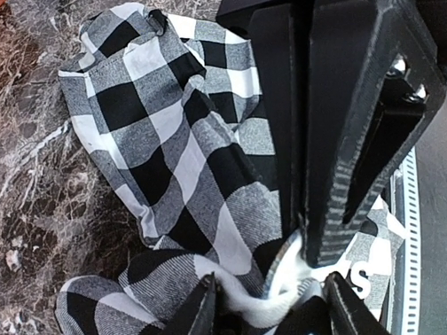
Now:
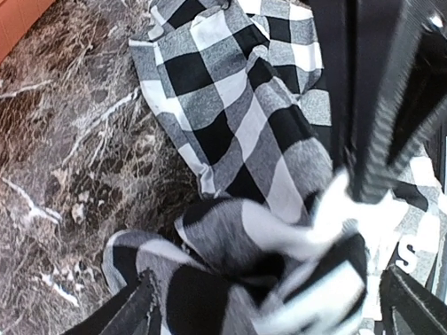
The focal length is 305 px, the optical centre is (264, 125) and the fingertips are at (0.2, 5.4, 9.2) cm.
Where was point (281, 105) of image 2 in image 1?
[220, 144]
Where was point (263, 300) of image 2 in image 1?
out of view
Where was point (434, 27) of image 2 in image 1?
[396, 71]
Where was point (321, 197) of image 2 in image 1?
[275, 268]
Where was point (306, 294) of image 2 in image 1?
out of view
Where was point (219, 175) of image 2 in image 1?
[160, 218]
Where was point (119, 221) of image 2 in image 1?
[56, 267]
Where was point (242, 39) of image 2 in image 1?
[178, 68]
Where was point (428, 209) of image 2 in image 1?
[378, 233]
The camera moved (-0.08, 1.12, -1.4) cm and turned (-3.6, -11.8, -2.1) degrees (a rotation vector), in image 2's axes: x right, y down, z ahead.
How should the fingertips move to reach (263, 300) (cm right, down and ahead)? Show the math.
In image 1: out of view, so can't triangulate
Depth: about 8.7 cm
Right of the camera: about 0.0 cm
Down from the camera: about 5.6 cm
Offset = (right, down, depth) - fingertips = (0.0, 5.6, 8.7) - (0.2, 5.4, 9.2) = (-0.2, 0.2, -0.5) cm
Between the fingers? yes
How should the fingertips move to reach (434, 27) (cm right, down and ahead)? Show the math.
In image 1: (396, 71)
Lens distortion: too large to triangulate
Depth: about 8.2 cm
Right of the camera: about 5.3 cm
Down from the camera: about -3.1 cm
Offset = (right, down, depth) - fingertips = (5.3, -3.1, 8.2) - (0.2, 5.4, 9.2) = (5.1, -8.5, -1.0) cm
Between the fingers? no
